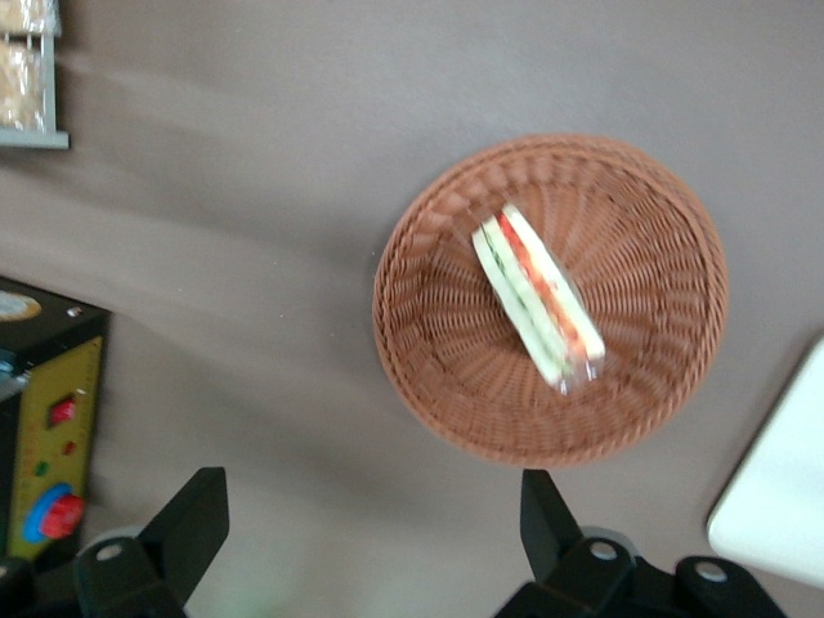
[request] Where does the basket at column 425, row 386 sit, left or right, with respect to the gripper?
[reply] right
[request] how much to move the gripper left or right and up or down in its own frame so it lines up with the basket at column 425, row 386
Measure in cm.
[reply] right by 2.3 and down by 6.5
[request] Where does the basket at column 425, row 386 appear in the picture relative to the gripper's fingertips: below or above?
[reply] above
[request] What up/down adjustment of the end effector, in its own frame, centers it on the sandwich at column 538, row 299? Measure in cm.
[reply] up by 2.8
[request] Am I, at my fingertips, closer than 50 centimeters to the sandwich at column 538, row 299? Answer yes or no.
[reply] yes
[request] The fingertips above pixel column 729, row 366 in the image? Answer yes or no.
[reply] no
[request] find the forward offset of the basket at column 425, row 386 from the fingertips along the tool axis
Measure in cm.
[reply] 29.9
